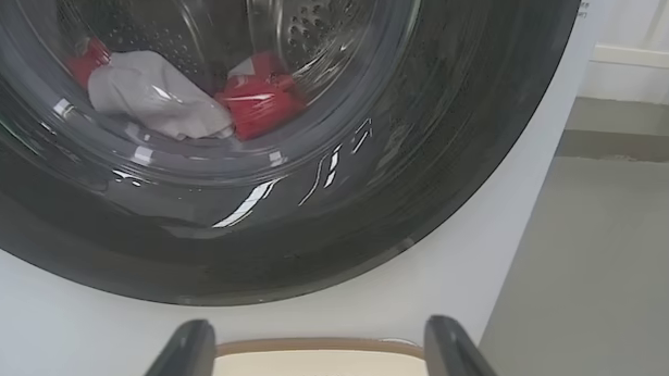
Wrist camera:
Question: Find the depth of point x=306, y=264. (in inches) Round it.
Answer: It's roughly 17 inches from the lens.

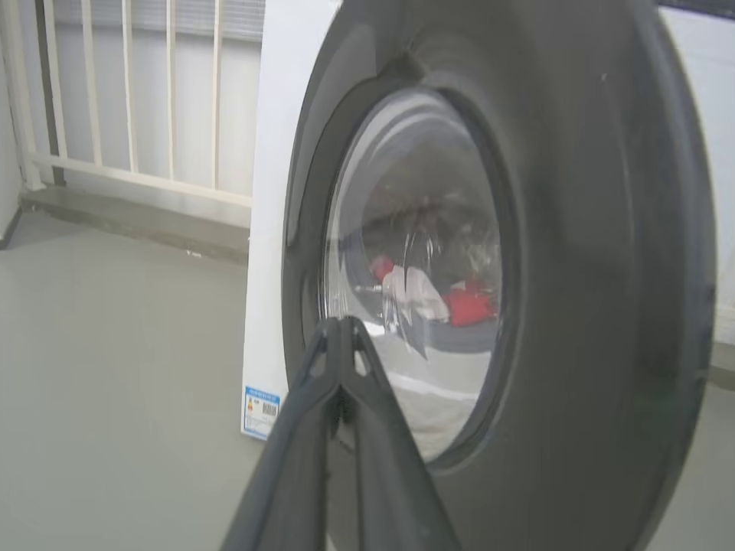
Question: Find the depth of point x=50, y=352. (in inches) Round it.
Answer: It's roughly 32 inches from the lens.

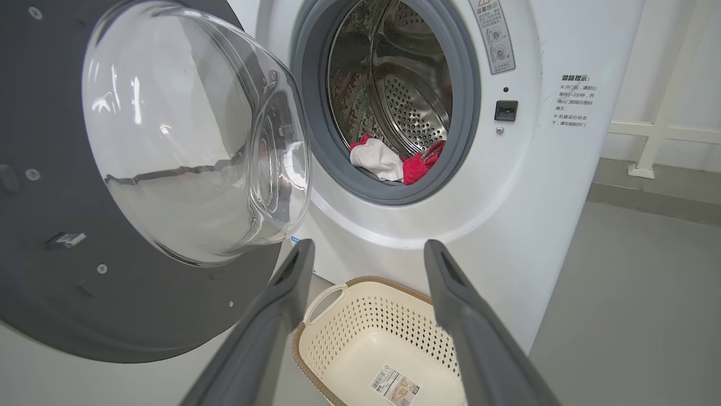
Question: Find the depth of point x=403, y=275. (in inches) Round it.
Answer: It's roughly 21 inches from the lens.

